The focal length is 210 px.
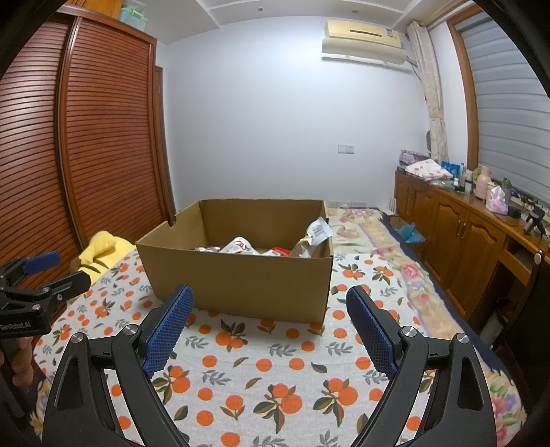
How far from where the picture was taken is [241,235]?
1.649ft

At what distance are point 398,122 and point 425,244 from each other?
1257 millimetres

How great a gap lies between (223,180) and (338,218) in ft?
4.339

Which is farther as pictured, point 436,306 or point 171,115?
point 171,115

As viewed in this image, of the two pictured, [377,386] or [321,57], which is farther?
[321,57]

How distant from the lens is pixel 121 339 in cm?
6.0

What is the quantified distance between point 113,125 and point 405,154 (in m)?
2.342

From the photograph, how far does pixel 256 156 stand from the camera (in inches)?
80.42

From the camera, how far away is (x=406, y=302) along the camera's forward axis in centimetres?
29.1

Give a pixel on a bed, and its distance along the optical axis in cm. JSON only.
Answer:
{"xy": [371, 227], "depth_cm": 119.5}

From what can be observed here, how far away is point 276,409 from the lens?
16.9 cm

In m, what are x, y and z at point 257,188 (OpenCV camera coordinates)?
(-0.125, -0.410, 2.177)

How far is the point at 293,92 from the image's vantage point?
173.4cm

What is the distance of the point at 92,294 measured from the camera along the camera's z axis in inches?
13.03

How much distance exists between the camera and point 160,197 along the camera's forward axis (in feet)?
4.133

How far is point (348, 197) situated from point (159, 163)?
1.800m

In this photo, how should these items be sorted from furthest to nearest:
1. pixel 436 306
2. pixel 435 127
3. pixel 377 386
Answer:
1. pixel 435 127
2. pixel 436 306
3. pixel 377 386

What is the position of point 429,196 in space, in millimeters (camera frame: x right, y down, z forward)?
(1269, -244, 1310)
